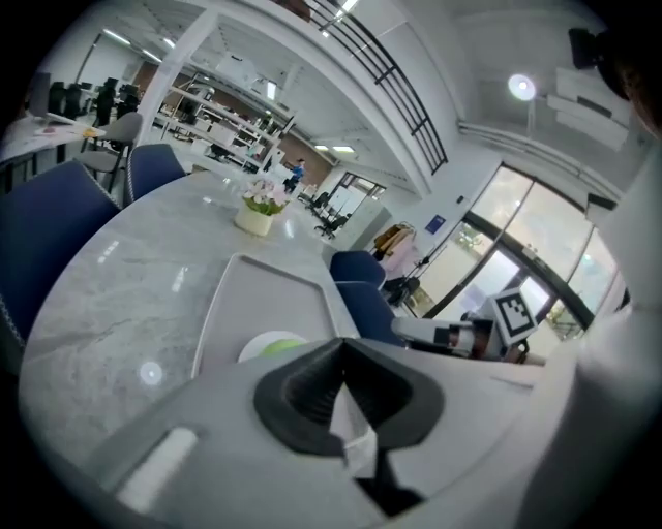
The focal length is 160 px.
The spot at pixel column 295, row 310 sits 0.35m from the camera.
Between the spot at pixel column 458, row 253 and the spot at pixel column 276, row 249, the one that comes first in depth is the spot at pixel column 276, row 249.
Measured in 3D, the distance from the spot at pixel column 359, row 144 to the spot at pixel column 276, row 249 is 4.40m.
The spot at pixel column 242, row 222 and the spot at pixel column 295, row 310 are 0.35m apart.
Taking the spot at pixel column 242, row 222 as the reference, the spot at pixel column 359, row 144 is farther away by 3.06m.
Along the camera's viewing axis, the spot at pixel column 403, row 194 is 4.06m out.
